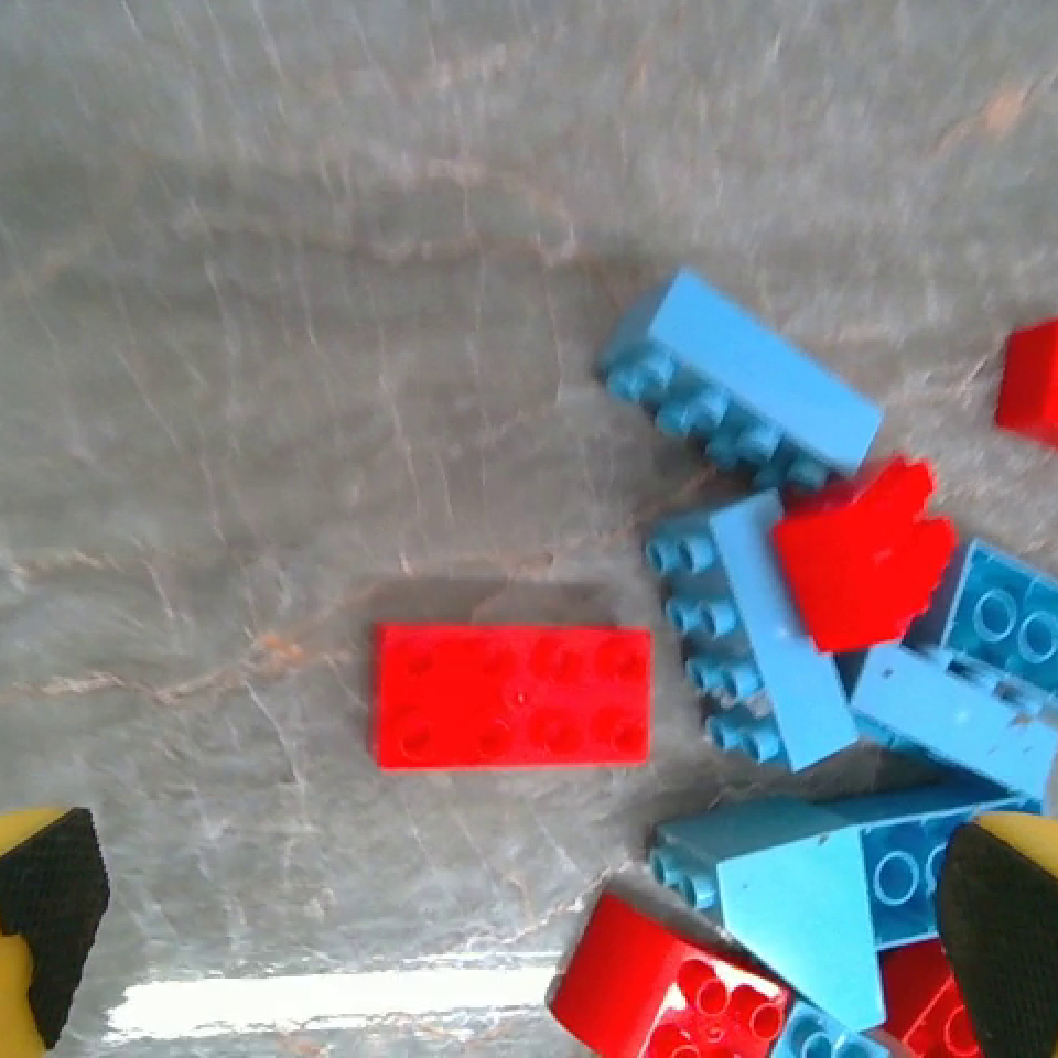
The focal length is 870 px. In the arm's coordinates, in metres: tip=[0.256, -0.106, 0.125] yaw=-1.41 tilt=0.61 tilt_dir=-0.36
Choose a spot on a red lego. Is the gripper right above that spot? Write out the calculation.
Red lego: pixel (501, 695)
Going straight down, the gripper lands at: (379, 726)
Gap right in the picture: about 0.027 m
Gap up in the picture: about 0.006 m
Picture right, in the arm's axes = (cos(yaw), sin(yaw)) = (cos(-1.41), sin(-1.41)) = (0.160, -0.987)
Picture up, in the arm's axes = (-sin(yaw), cos(yaw)) = (0.987, 0.160)
Move = gap right * picture right + gap up * picture up = 0.027 * (0.160, -0.987) + 0.006 * (0.987, 0.160) = (0.010, -0.026) m
Goal = tip + move = (0.256, -0.106) + (0.010, -0.026) = (0.266, -0.132) m
Distance to move = sqrt(0.010^2 + (-0.026)^2) = 0.028 m
Lined up (within 0.02 m)? 0.028 >= 0.02, so no
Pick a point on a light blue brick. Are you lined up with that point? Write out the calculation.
Light blue brick: pixel (726, 384)
Going straight down, the gripper lands at: (379, 726)
Gap right in the picture: about 0.078 m
Gap up in the picture: about 0.076 m
Picture right, in the arm's axes = (cos(yaw), sin(yaw)) = (cos(-1.41), sin(-1.41)) = (0.160, -0.987)
Picture up, in the arm's axes = (-sin(yaw), cos(yaw)) = (0.987, 0.160)
Move = gap right * picture right + gap up * picture up = 0.078 * (0.160, -0.987) + 0.076 * (0.987, 0.160) = (0.087, -0.065) m
Goal = tip + move = (0.256, -0.106) + (0.087, -0.065) = (0.343, -0.171) m
Distance to move = sqrt(0.087^2 + (-0.065)^2) = 0.109 m
Lined up (within 0.02 m)? 0.109 >= 0.02, so no
